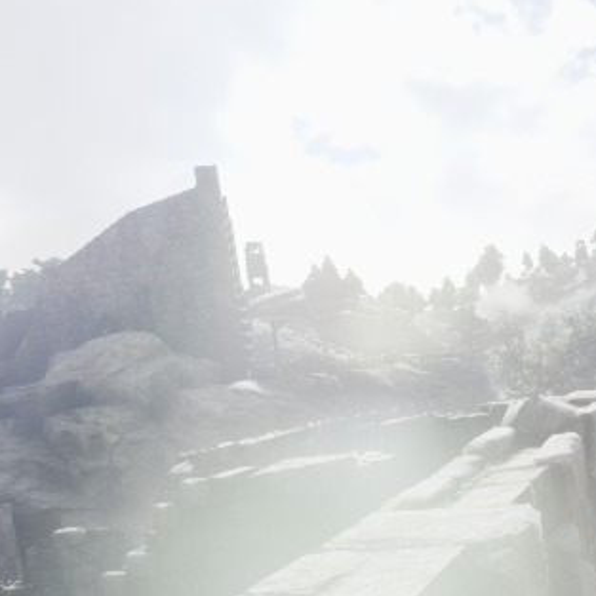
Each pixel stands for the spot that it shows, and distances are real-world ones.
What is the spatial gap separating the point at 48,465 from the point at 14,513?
8.26 ft

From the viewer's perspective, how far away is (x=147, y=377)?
30.0 meters

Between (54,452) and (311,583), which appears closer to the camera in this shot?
(311,583)

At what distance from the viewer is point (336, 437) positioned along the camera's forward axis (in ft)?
61.9

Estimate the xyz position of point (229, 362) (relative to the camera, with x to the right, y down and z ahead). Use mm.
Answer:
(-3910, 4045, 36692)

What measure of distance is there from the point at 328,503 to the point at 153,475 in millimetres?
20984

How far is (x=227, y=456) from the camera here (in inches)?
579

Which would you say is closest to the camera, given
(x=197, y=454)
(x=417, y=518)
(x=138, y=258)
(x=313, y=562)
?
(x=313, y=562)

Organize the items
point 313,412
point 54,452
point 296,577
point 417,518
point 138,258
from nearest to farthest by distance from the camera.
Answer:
point 296,577
point 417,518
point 54,452
point 313,412
point 138,258

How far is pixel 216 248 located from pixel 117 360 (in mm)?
9862

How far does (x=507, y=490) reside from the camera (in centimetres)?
261

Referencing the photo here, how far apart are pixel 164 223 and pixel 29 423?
1410 centimetres

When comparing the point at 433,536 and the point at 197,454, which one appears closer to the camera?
the point at 433,536

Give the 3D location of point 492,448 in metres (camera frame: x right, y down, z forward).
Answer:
(1.21, 0.94, 3.59)

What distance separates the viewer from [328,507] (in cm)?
827

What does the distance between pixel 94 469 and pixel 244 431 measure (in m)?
6.61

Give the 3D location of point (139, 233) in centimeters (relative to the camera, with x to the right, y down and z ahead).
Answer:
(-901, -344, 3828)

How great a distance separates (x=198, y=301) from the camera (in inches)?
1483

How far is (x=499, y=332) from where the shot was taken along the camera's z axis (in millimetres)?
70928

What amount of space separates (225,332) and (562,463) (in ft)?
113

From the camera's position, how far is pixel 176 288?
37.8 meters

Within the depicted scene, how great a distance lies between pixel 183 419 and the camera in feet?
93.4

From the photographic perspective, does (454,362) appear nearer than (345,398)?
No
